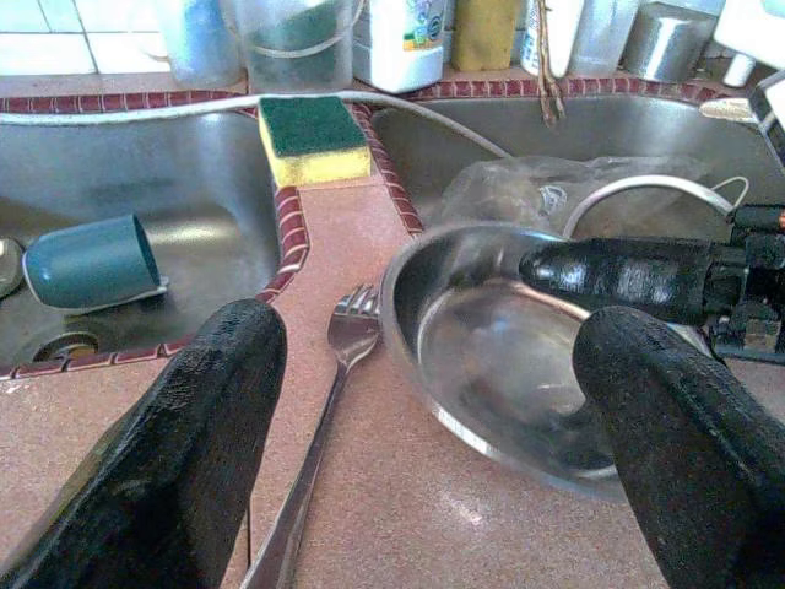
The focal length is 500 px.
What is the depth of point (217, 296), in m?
0.47
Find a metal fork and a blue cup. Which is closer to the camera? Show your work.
Metal fork: pixel (352, 331), depth ~ 23.6 cm
Blue cup: pixel (91, 266), depth ~ 42.0 cm
Comparison: 23.6 < 42.0
Answer: metal fork
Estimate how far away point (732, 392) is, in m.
0.07
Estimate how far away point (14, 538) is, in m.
0.16
